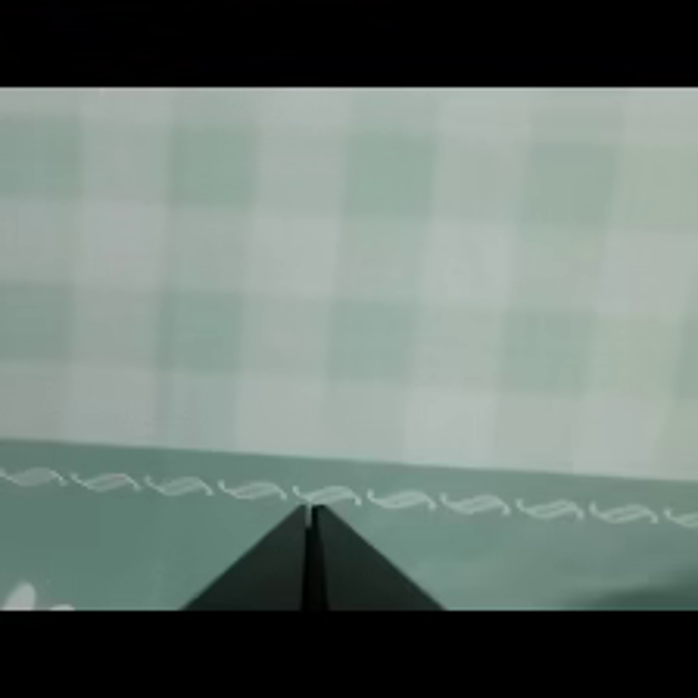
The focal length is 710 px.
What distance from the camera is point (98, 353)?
0.354 metres

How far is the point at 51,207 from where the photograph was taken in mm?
346

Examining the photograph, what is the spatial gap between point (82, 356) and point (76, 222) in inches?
2.57

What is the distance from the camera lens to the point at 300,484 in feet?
1.166

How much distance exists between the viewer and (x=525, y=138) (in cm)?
33.0

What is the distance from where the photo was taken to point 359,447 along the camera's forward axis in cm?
35.2

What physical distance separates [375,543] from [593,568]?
10.9cm

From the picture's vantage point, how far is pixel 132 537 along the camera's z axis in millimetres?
363

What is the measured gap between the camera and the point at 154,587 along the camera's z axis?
0.366 meters

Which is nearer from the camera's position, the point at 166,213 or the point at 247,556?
the point at 247,556

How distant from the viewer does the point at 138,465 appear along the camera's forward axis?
35.8 centimetres

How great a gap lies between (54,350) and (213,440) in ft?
0.298

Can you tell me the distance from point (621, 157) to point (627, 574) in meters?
0.201

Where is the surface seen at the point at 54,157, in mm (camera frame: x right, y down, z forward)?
(-119, -110, 342)

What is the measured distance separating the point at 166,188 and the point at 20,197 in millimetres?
72

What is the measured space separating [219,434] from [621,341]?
19.8cm

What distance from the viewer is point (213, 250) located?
0.345 meters

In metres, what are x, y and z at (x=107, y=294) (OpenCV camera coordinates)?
(-0.096, -0.046, 0.351)

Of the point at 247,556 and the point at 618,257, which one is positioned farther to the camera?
the point at 618,257

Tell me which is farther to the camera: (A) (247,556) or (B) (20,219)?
(B) (20,219)

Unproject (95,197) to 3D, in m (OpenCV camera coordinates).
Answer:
(-0.100, -0.091, 0.344)
